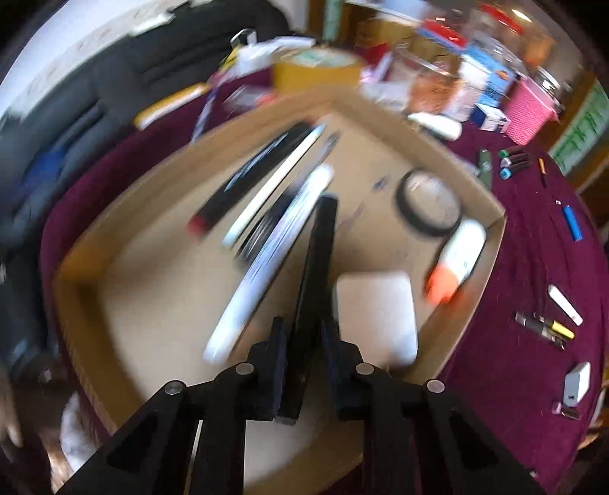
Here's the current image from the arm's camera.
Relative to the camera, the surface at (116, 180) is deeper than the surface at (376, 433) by 134 mm.
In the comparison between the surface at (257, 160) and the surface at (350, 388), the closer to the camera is the surface at (350, 388).
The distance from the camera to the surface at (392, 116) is 173 mm.
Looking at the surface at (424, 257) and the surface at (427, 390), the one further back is the surface at (424, 257).
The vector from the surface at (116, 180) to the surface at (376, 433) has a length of 288 mm.
